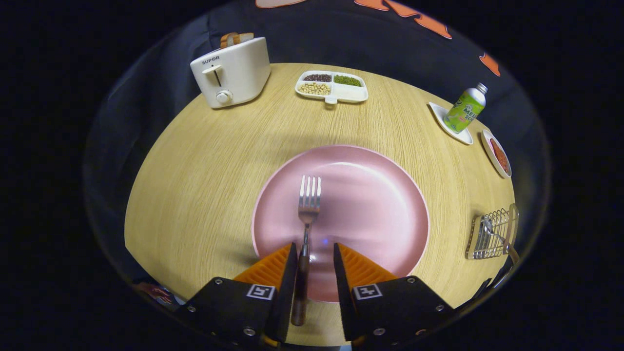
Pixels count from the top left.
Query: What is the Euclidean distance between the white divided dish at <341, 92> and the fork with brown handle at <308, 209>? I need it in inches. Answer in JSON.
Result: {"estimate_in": 10.8}
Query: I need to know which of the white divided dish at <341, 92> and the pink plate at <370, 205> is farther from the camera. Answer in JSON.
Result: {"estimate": "white divided dish"}
